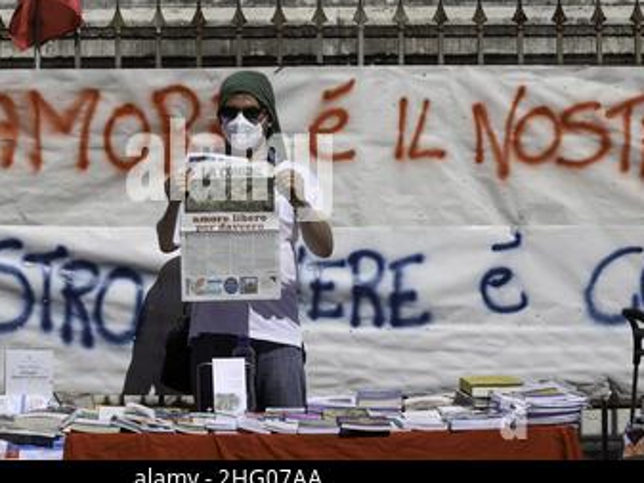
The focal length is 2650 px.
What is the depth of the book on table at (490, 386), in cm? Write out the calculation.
Edge pixels: (458, 386), (523, 384)
Real size: about 28.8 cm
Size in pixels = sqrt((523 - 458)^2 + (386 - 384)^2) = 65 px
Depth = focal length * real size / size in pixels = 2650 * 28.8 / 65 = 1174.2 cm
